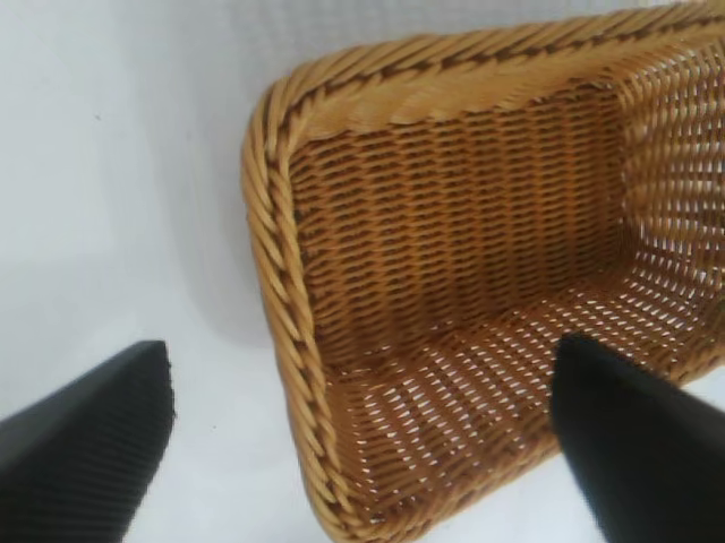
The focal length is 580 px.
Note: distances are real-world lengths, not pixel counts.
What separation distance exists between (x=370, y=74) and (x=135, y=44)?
11.8cm

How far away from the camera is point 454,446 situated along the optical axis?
10.45 inches

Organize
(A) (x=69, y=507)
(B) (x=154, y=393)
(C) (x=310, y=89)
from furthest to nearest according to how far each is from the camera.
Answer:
1. (C) (x=310, y=89)
2. (B) (x=154, y=393)
3. (A) (x=69, y=507)

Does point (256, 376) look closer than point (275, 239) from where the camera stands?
No

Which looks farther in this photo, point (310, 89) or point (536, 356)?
point (536, 356)

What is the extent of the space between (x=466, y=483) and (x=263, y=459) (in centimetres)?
11.9

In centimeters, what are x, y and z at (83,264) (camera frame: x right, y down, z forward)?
(-12.2, 0.4, 25.2)

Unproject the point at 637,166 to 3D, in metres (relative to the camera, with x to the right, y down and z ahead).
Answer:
(0.161, -0.053, 0.353)

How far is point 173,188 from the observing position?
263mm

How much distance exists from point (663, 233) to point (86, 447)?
13.78 inches

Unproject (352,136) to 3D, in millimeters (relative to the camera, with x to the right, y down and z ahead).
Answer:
(-7, -56, 275)

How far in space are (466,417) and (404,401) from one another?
31mm

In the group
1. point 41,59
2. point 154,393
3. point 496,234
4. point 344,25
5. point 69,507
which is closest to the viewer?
point 69,507

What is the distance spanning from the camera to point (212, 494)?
30.4 cm

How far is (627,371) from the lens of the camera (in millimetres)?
101

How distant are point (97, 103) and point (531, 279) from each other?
0.245 metres

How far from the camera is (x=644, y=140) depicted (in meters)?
0.346

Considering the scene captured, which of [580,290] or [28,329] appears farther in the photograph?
[580,290]

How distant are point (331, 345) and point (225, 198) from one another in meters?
0.089

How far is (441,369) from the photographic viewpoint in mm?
308

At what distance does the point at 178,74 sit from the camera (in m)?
0.254

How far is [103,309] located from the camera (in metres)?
0.260

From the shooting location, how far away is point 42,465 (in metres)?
0.076
